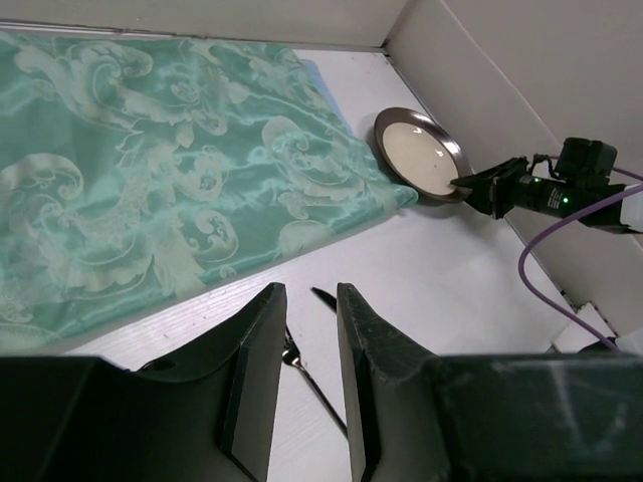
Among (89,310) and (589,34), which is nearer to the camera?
(89,310)

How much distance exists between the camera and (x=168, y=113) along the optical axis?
50.7cm

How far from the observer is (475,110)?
33.04 inches

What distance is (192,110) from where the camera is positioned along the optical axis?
529 mm

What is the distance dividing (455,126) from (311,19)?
0.383m

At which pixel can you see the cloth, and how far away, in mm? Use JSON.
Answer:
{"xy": [152, 171], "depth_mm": 464}

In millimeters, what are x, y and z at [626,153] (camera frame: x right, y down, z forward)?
(517, -160, 666)

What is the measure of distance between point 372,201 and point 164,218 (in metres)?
0.290

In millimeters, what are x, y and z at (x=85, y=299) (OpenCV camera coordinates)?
(-223, 49, 364)

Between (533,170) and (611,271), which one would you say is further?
(611,271)

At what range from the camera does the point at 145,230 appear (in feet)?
1.414

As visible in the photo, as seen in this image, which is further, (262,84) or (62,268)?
(262,84)

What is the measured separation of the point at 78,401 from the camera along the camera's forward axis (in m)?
0.032

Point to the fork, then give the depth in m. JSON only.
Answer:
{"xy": [296, 359], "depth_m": 0.442}

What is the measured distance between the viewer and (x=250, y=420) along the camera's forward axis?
0.084m

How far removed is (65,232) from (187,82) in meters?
0.277

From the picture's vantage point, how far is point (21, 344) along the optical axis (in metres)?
0.321

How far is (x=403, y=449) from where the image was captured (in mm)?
48

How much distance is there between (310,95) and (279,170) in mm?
201
